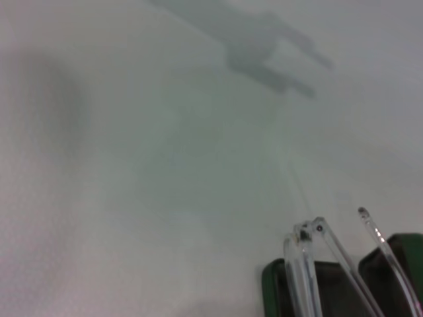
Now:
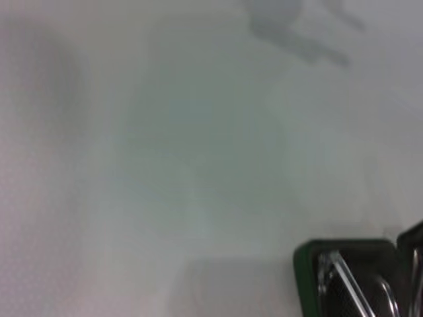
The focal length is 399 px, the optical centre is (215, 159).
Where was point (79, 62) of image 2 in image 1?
[82, 86]
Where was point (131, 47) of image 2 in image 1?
[130, 77]
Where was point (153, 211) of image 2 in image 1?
[135, 222]
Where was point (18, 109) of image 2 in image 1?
[23, 123]
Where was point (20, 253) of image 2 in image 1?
[11, 249]
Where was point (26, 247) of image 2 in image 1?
[17, 244]
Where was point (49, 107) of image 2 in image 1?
[51, 124]
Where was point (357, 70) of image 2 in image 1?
[335, 111]
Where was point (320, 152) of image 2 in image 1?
[295, 182]
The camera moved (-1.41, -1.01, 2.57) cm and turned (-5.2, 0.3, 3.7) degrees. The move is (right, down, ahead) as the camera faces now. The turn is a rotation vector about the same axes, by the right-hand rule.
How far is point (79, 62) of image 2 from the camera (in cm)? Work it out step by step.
Match in image 1: (82, 86)
Lens distortion: small
Corrected for the turn = (82, 86) rotated by (5.2, -0.3, -3.7) degrees = (71, 57)
Disparity in x = 71 - 79 = -8 px, too small to triangulate
Depth ~ 25.5 cm
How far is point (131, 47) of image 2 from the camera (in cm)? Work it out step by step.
Match in image 1: (130, 77)
Lens distortion: small
Corrected for the turn = (130, 77) rotated by (5.2, -0.3, -3.7) degrees = (119, 44)
Disparity in x = 119 - 131 = -12 px
Pixels from centre = 119 - 215 = -96 px
Depth = (focal length * move right - pixels from centre * move ahead) / disparity = (399 * (-1.41) - (-96) * 2.57) / (-12) = (-562.59 - (-246.72)) / (-12) = -315.87 / (-12) = 26.3 cm
